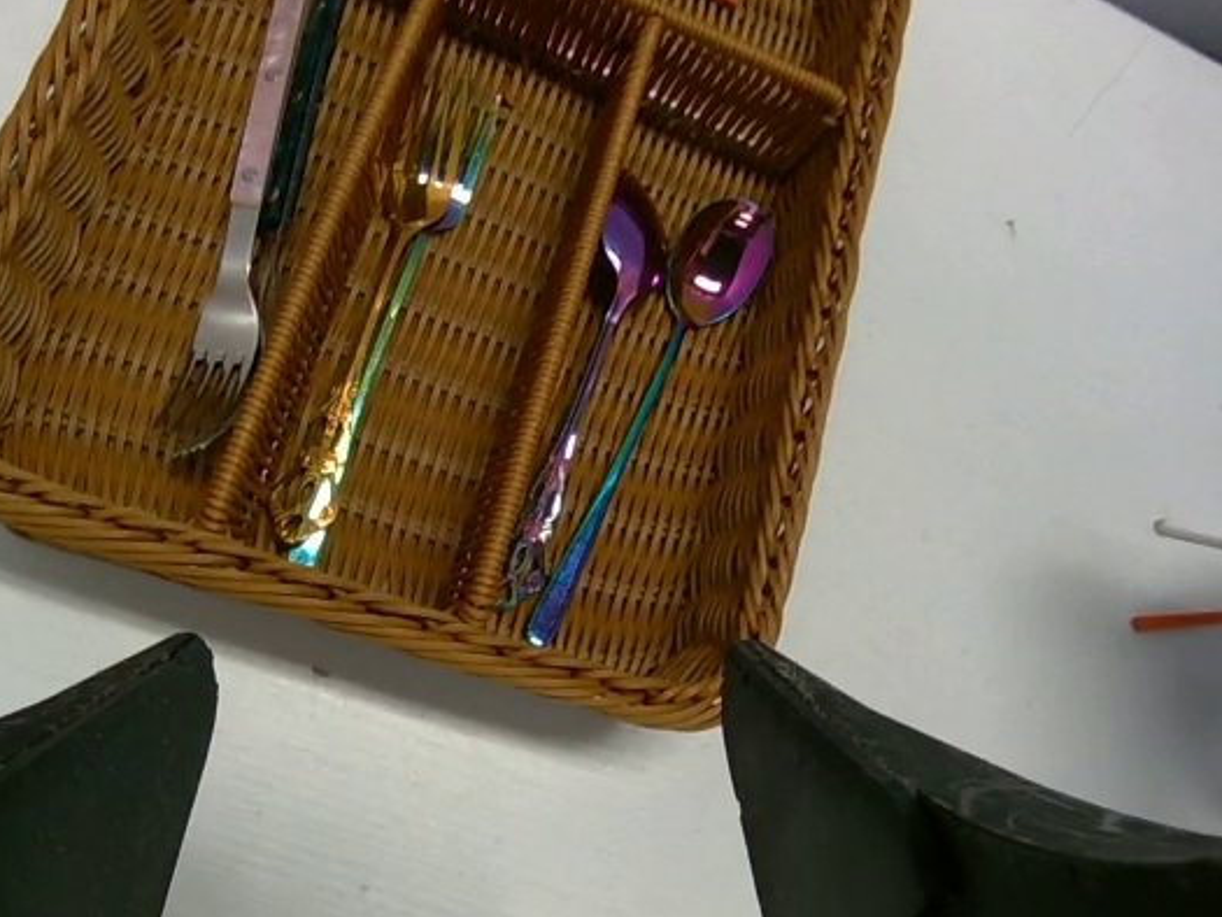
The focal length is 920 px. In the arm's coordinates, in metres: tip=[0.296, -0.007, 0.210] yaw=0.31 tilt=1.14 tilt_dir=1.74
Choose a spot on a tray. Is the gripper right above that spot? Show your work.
Tray: pixel (40, 354)
Going straight down, the gripper lands at: (334, 719)
Offset right in the picture ~ -0.111 m
Offset up in the picture ~ 0.127 m
Picture right, in the arm's axes = (cos(yaw), sin(yaw)) = (cos(0.31), sin(0.31)) = (0.952, 0.305)
Picture up, in the arm's axes = (-sin(yaw), cos(yaw)) = (-0.305, 0.952)
Move = offset right * picture right + offset up * picture up = -0.111 * (0.952, 0.305) + 0.127 * (-0.305, 0.952) = (-0.144, 0.087) m
Goal = tip + move = (0.296, -0.007) + (-0.144, 0.087) = (0.152, 0.080) m
Distance to move = sqrt((-0.144)**2 + 0.087**2) = 0.168 m
Lined up (within 0.02 m)? 0.168 >= 0.02, so no
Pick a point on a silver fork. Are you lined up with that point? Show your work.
Silver fork: pixel (201, 408)
Going straight down, the gripper lands at: (334, 719)
Offset right in the picture ~ -0.054 m
Offset up in the picture ~ 0.111 m
Picture right, in the arm's axes = (cos(yaw), sin(yaw)) = (cos(0.31), sin(0.31)) = (0.952, 0.305)
Picture up, in the arm's axes = (-sin(yaw), cos(yaw)) = (-0.305, 0.952)
Move = offset right * picture right + offset up * picture up = -0.054 * (0.952, 0.305) + 0.111 * (-0.305, 0.952) = (-0.085, 0.089) m
Goal = tip + move = (0.296, -0.007) + (-0.085, 0.089) = (0.211, 0.082) m
Distance to move = sqrt((-0.085)**2 + 0.089**2) = 0.123 m
Lined up (within 0.02 m)? 0.123 >= 0.02, so no
